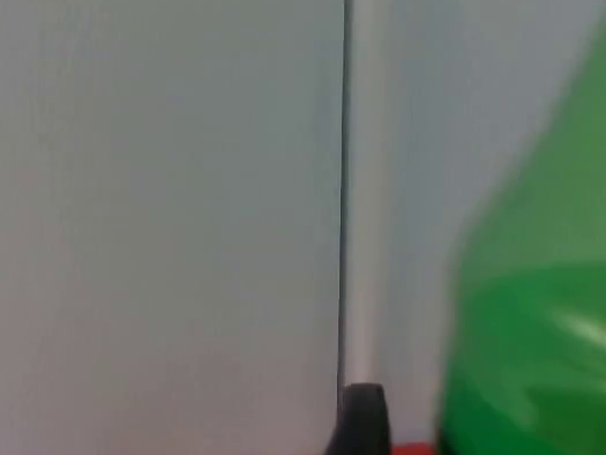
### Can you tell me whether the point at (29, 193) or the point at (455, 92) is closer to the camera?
the point at (29, 193)

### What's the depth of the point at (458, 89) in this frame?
about 23.4 centimetres

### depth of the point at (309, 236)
about 23.5 centimetres

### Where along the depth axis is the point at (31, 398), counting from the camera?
about 21.4 centimetres

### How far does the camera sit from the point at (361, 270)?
about 24.5 centimetres

